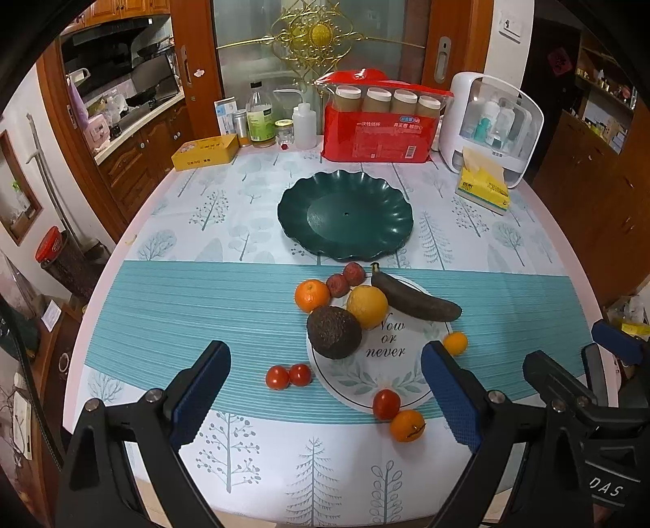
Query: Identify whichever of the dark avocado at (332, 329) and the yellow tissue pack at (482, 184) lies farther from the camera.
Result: The yellow tissue pack.
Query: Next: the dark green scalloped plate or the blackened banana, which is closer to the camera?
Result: The blackened banana.
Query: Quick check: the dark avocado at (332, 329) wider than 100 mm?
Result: No.
